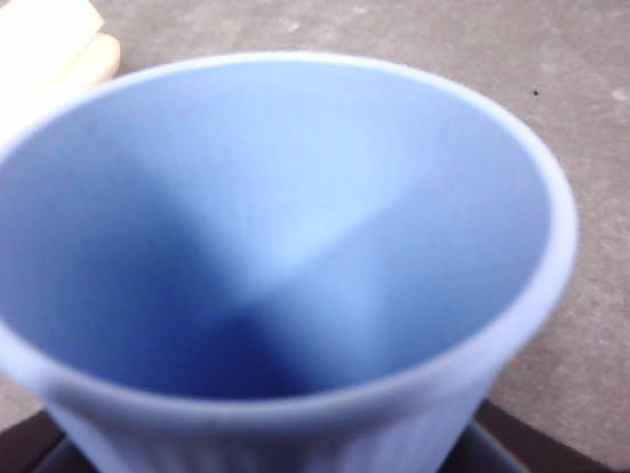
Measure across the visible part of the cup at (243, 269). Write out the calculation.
Real size ~ 7.6 cm
Endpoints: (100, 469), (392, 63)
Size in the image = sqrt((392 - 100)**2 + (469 - 63)**2) = 500 px
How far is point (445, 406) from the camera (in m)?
0.055
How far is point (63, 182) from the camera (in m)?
0.087
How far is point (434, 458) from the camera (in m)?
0.070
